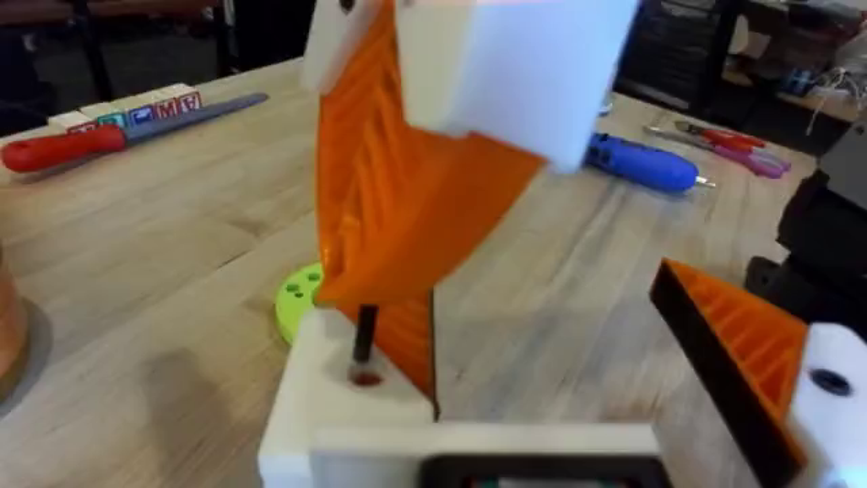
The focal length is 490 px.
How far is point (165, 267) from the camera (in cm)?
39.6
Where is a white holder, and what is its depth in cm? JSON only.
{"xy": [319, 405], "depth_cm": 11.8}
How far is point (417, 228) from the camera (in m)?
0.112
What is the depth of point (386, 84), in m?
0.126
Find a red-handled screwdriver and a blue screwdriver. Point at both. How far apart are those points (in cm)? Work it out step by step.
Red-handled screwdriver: pixel (68, 147), depth ~ 47.7 cm
Blue screwdriver: pixel (644, 160), depth ~ 59.7 cm
Offset across the image ~ 60.9 cm
Depth offset = 59.7 - 47.7 = 12.0 cm
Straight-line distance = sqrt(offset across the image**2 + depth offset**2) = sqrt(60.9**2 + 12.0**2) = 62.1 cm
